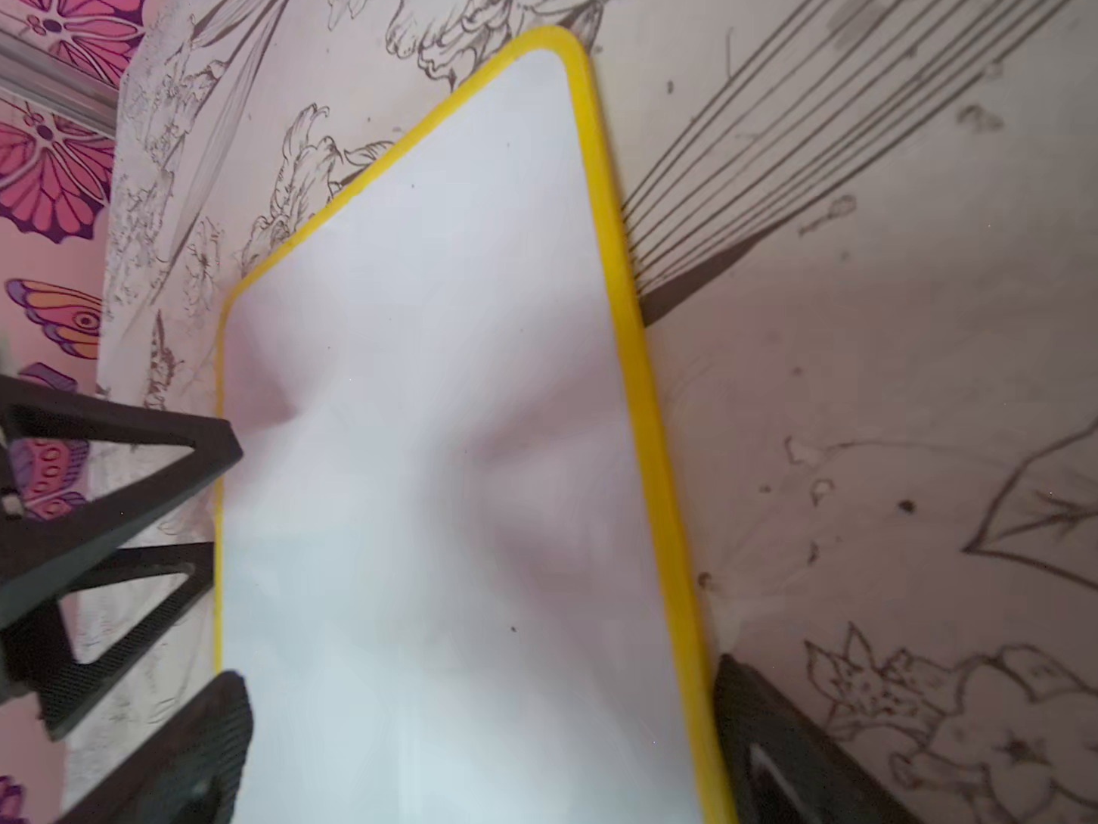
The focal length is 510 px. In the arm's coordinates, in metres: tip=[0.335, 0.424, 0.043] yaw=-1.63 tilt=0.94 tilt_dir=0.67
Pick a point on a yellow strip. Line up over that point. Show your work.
Yellow strip: pixel (542, 39)
Where the gripper would land: (574, 667)
Offset right in the image ≈ -0.004 m
Offset up in the image ≈ 0.156 m
Image right, in the arm's axes = (cos(yaw), sin(yaw)) = (cos(-1.63), sin(-1.63)) = (-0.059, -0.998)
Image up, in the arm's axes = (-sin(yaw), cos(yaw)) = (0.998, -0.059)
Move = offset right * image right + offset up * image up = -0.004 * (-0.059, -0.998) + 0.156 * (0.998, -0.059) = (0.156, -0.005) m
New position = tip + move = (0.335, 0.424) + (0.156, -0.005) = (0.491, 0.419) m
Distance to move = sqrt(0.156^2 + (-0.005)^2) = 0.156 m
Lined up before the move (within 0.02 m)? 0.156 >= 0.02, so no
